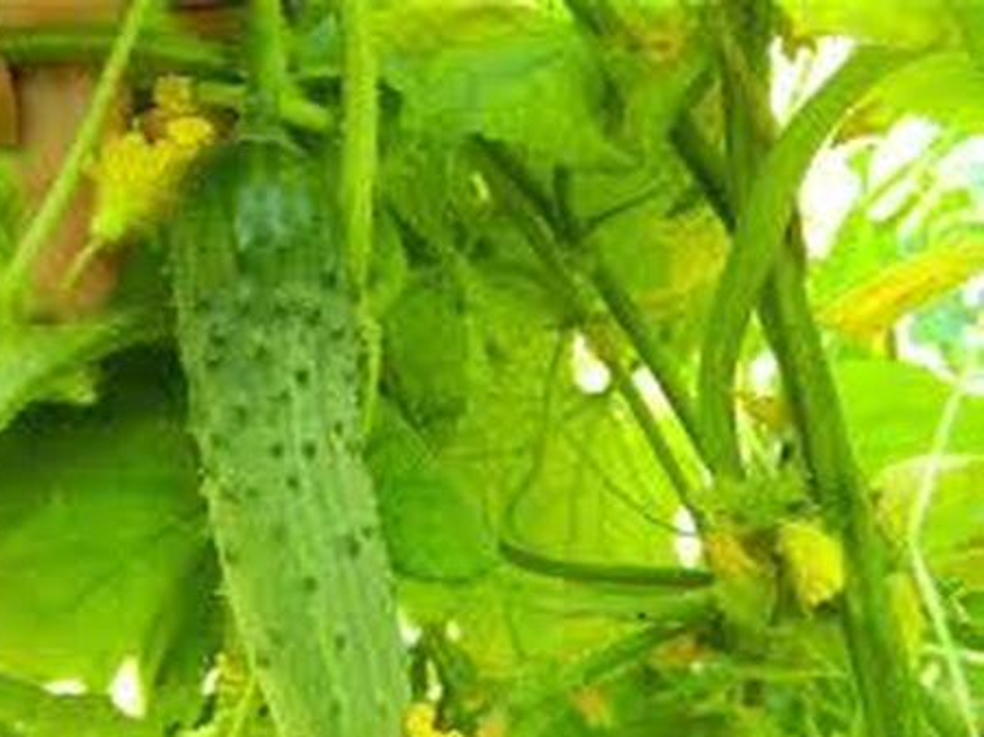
**Question:** Find the distance between the green stem at (834, 451) and the cucumber at (294, 462). Report lengths in mm.
**Answer:** 138 mm.

**Question:** I want to know how far the spot at pixel (493, 639) is from the camera. Report lengths in mm.
**Answer:** 960 mm.

**Question:** The cucumber at (294, 462) is less than 1900 mm from camera, true?
**Answer:** Yes.

**Question:** Tell me the distance from the viewpoint to the thick vine stem at (768, 241). Report lengths in mm.
**Answer:** 830 mm.

**Question:** I'm wondering how far the spot at pixel (493, 639) is from the thick vine stem at (768, 241). Report lengths in mm.
**Answer:** 163 mm.

**Question:** What's the range from the camera to the green stem at (834, 451) in mm?
**Answer:** 843 mm.

**Question:** For this image, determine the depth of the spot at pixel (442, 543). Report lengths in mm.
**Answer:** 829 mm.

